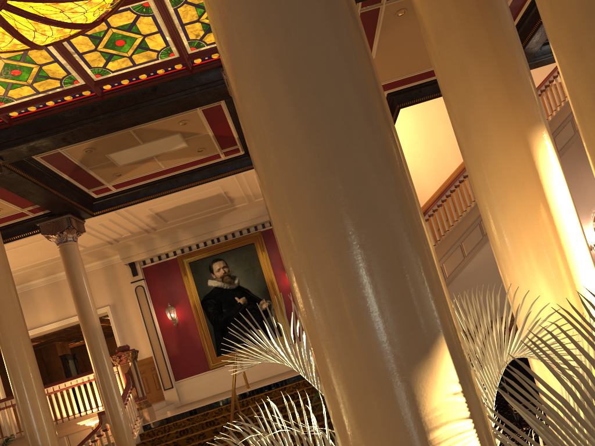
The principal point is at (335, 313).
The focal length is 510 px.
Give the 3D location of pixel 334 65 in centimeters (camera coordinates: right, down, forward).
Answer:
(-1, -53, 107)

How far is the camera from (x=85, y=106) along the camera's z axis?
272 inches

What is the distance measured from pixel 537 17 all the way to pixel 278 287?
9.16m

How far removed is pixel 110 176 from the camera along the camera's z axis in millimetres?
9415

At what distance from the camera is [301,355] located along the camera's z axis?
1.61m

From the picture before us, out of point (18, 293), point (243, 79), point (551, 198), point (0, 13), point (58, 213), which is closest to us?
point (243, 79)

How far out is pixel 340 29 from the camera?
1.10 metres

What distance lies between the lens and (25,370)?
6.51 metres

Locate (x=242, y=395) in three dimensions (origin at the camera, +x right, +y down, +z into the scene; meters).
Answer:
(-2.00, 1.77, 10.80)

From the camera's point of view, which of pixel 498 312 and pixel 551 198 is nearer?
pixel 498 312

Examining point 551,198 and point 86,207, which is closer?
point 551,198

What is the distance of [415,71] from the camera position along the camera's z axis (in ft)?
29.9

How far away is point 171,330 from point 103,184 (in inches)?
228

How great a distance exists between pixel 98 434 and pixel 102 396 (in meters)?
0.75

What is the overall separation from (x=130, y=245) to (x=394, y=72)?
900 cm

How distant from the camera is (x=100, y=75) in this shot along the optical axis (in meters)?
6.46

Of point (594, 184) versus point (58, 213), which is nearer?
point (58, 213)

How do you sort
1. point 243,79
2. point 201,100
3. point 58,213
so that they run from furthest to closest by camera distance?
point 58,213 > point 201,100 > point 243,79

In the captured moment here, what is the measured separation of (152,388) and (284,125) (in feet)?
48.6

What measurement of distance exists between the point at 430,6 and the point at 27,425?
6713 mm

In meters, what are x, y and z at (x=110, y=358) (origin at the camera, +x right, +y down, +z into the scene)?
(-4.42, 0.88, 9.85)

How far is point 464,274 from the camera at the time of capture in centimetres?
1141

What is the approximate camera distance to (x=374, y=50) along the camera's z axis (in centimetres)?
795
